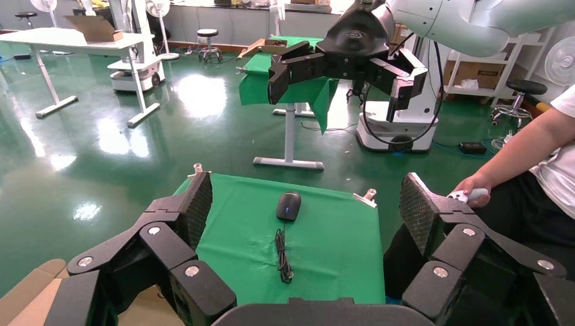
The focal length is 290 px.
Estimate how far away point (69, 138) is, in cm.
231.6
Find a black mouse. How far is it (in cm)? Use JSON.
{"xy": [289, 206], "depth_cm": 80.6}
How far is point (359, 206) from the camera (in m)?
0.83
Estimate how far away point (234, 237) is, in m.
0.74
